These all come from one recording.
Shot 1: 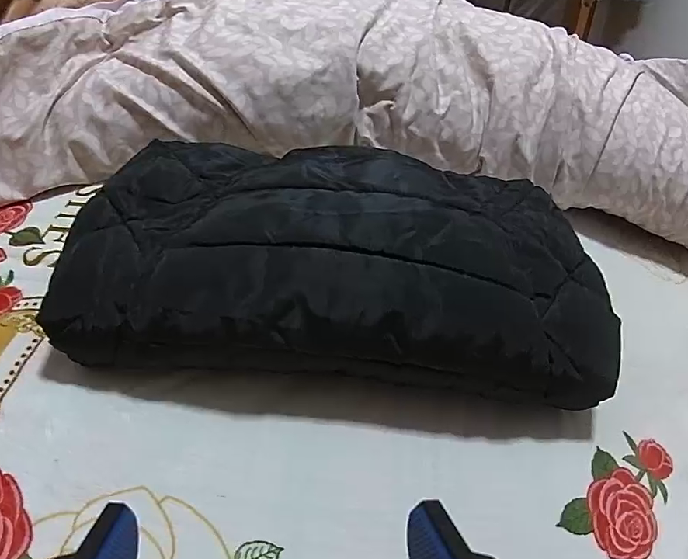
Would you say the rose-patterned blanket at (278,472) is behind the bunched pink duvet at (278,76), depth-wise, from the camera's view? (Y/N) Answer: N
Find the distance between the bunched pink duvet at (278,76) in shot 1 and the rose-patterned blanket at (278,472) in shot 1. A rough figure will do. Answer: About 47 cm
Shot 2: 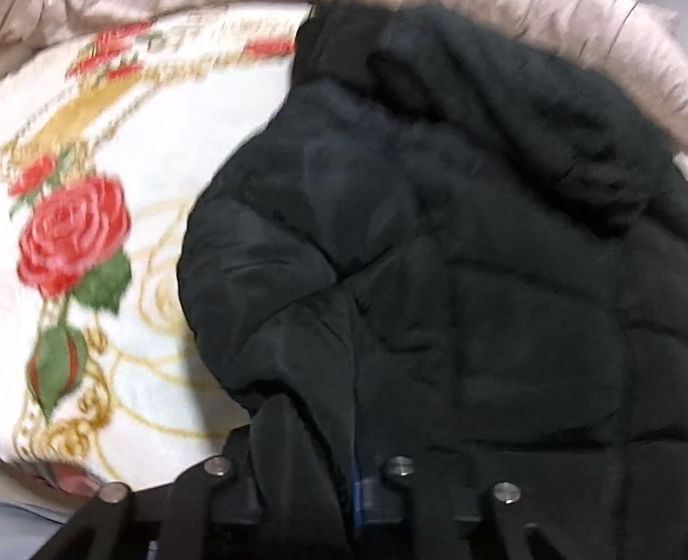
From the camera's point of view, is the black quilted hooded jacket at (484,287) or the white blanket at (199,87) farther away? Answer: The white blanket
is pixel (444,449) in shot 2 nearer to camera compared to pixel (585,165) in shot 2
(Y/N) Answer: Y
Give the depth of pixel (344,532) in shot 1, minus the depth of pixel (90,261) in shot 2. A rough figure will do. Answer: 12 cm
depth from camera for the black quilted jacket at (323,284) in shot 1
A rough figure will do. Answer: About 34 cm
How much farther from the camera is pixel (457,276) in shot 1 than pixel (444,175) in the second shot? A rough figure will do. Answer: 17 cm
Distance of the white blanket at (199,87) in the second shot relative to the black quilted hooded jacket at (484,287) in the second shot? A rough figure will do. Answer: About 30 cm
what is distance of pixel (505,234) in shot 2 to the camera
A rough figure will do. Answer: About 18 cm
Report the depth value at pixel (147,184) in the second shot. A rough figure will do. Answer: About 20 cm
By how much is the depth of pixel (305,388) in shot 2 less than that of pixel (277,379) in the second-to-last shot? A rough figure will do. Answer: 28 cm
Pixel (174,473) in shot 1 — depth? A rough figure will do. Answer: About 30 cm
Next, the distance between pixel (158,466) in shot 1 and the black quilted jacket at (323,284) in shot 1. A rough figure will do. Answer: About 17 cm
